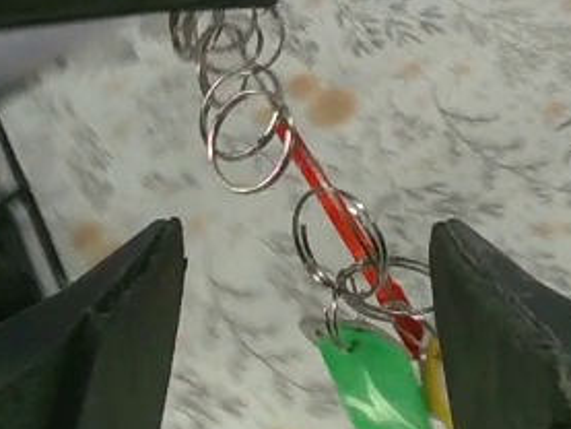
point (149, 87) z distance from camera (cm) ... 69.8
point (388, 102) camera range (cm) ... 59.7
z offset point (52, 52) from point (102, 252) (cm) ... 21.3
